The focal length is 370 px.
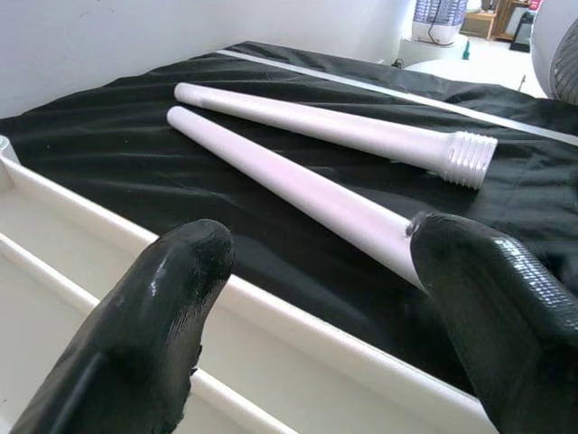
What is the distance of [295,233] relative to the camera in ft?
1.006

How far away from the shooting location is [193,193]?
363 mm

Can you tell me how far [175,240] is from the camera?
0.080m

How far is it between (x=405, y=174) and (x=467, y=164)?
0.217 ft

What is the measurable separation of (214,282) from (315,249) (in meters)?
0.207

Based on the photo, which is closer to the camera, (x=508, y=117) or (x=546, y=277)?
(x=546, y=277)

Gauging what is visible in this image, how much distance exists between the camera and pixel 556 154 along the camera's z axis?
15.97 inches

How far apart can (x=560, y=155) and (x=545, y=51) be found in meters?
0.235

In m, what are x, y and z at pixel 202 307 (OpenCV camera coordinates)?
(-0.020, 0.020, 0.080)

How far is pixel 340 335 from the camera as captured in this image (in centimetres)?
17.0

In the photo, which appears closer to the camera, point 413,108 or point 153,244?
point 153,244

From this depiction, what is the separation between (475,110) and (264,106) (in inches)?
11.78

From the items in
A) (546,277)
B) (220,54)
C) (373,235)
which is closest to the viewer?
(546,277)

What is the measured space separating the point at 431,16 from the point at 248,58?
80.8 centimetres

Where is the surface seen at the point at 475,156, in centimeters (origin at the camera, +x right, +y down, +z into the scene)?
(15.5, -5.2, 31.3)

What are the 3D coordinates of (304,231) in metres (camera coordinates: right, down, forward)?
(0.009, 0.012, 0.307)

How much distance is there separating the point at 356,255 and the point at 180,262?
0.729ft

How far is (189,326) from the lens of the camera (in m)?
0.071

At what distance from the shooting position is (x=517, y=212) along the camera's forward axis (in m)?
0.319

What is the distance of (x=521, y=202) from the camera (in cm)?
33.0

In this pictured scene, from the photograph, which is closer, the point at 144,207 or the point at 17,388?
the point at 17,388

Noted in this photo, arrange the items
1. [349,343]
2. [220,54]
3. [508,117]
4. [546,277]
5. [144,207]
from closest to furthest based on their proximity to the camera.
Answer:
[546,277], [349,343], [144,207], [508,117], [220,54]

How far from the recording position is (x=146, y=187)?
0.369m
